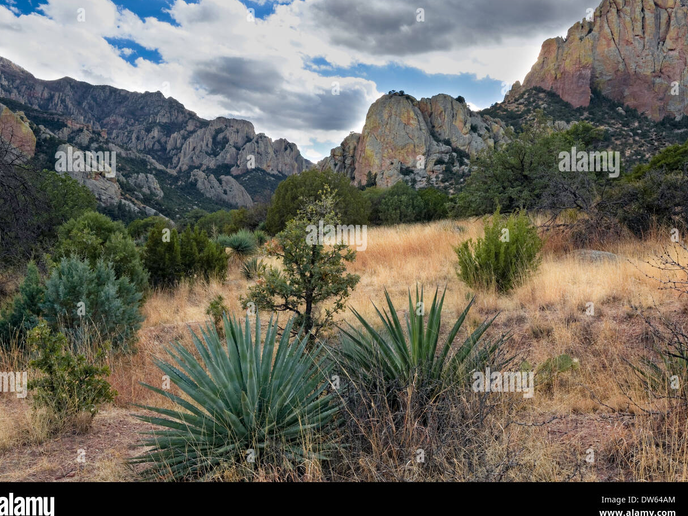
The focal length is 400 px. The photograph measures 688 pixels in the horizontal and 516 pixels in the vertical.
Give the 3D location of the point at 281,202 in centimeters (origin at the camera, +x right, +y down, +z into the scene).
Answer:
(-347, -309, 2228)

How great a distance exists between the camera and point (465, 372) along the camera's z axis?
3.32 m

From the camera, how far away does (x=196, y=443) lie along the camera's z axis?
2.41 m

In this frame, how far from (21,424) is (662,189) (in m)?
11.7

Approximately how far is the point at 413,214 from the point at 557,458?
22.4 m

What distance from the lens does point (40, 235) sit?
12115 millimetres

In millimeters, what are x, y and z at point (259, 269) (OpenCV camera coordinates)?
(-1700, 240, 8107)

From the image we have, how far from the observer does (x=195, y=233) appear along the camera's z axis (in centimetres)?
1165

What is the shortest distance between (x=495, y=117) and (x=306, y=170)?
67538 millimetres

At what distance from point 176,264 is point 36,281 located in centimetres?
402

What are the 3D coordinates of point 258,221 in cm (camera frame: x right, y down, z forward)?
(-590, -248, 2759)

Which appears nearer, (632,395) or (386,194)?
(632,395)

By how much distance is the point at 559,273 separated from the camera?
6.90 m

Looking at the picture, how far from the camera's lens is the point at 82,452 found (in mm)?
2848

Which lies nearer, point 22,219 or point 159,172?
point 22,219

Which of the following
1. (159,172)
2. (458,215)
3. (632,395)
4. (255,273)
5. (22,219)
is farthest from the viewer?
(159,172)

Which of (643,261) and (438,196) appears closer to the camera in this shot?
(643,261)

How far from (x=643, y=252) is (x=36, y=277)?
34.9 feet

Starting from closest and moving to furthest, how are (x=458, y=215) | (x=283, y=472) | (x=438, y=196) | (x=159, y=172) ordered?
(x=283, y=472), (x=458, y=215), (x=438, y=196), (x=159, y=172)

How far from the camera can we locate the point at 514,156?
14.9 m

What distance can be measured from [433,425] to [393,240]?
382 inches

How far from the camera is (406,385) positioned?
2.98 meters

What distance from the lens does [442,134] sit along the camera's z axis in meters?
79.5
